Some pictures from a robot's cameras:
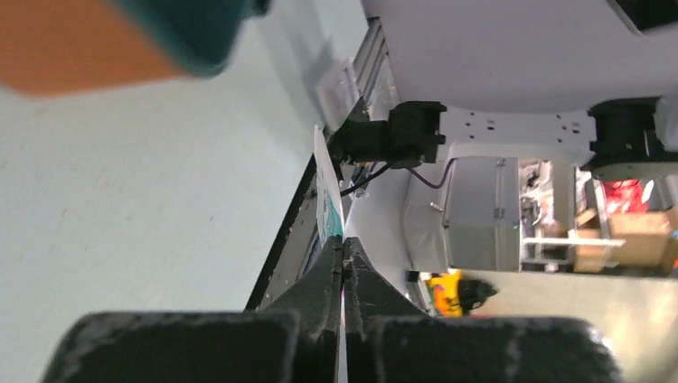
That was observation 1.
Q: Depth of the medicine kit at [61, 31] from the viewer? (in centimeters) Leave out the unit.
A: 15.0
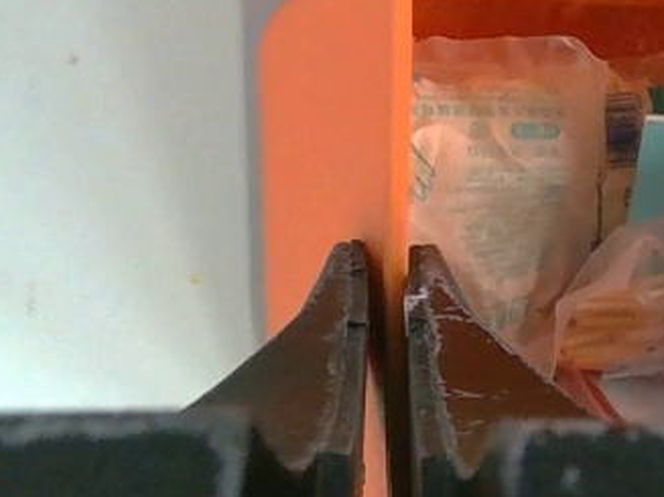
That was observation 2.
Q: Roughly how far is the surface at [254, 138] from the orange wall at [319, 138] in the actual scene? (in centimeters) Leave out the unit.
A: 9.6
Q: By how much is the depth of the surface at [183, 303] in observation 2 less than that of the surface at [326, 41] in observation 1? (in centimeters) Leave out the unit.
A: 30.6
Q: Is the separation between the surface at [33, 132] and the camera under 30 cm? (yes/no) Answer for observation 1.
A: Yes.
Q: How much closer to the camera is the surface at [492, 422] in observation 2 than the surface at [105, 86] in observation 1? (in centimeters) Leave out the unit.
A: 10.2
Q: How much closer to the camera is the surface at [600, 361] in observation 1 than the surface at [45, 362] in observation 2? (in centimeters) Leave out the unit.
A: 22.2
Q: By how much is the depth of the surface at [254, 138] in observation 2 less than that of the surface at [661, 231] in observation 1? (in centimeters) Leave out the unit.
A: 350.3
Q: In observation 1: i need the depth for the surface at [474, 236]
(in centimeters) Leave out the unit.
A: 83.6
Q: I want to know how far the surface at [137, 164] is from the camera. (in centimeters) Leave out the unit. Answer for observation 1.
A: 28.3
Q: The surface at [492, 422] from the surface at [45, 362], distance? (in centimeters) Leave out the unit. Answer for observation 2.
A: 19.8
